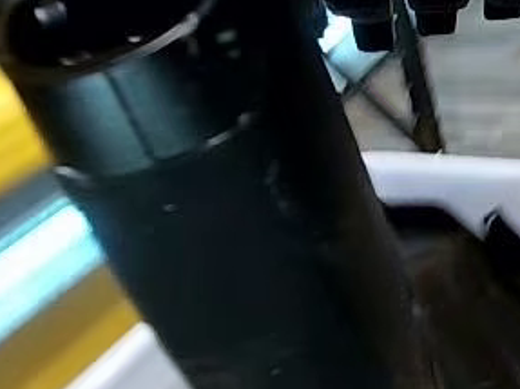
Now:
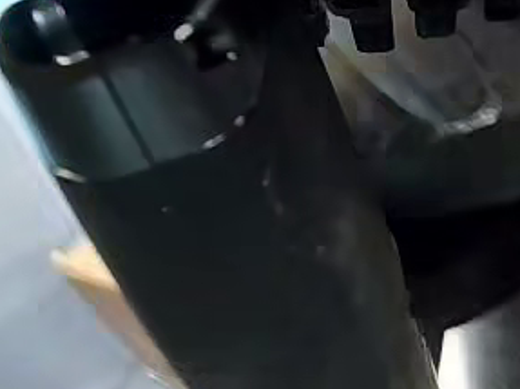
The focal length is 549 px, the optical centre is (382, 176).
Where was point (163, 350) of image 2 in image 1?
on the gripper
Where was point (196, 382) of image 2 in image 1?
on the gripper
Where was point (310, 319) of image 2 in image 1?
on the gripper
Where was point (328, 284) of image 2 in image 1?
on the gripper
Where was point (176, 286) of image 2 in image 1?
on the gripper
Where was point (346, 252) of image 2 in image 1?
on the gripper
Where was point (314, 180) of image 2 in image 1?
on the gripper
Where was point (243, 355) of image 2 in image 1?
on the gripper
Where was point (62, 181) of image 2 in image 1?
on the gripper
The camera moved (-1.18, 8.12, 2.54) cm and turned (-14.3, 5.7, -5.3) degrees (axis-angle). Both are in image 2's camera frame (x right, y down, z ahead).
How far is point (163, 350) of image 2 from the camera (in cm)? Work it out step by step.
Same point in image 1: it moves with the camera, so can't triangulate
Estimated depth ≈ 6.8 cm
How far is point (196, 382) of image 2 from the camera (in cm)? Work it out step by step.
Same point in image 1: it moves with the camera, so can't triangulate
Estimated depth ≈ 7.0 cm
